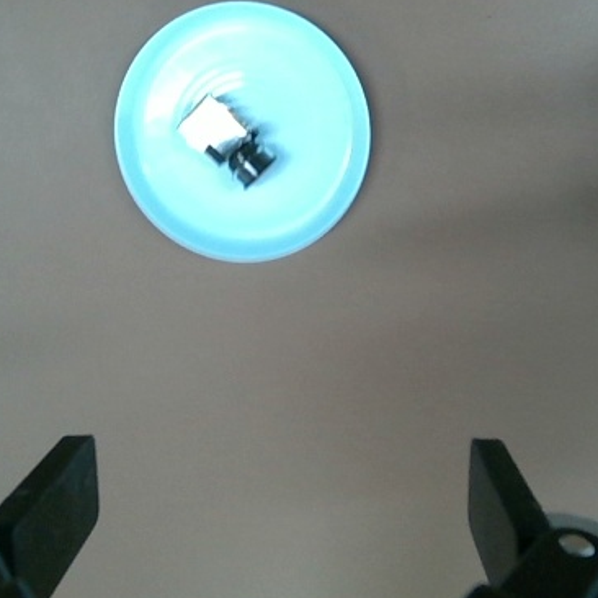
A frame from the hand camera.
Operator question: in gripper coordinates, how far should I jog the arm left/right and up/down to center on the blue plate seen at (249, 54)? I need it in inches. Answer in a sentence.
The in-plane displacement from the gripper axis to the blue plate seen at (249, 54) amounts to 1.7 inches to the left and 6.5 inches up.
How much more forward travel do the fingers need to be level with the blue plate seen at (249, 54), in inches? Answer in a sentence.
The approach depth from the fingertips to the blue plate seen at (249, 54) is about 12.0 inches.
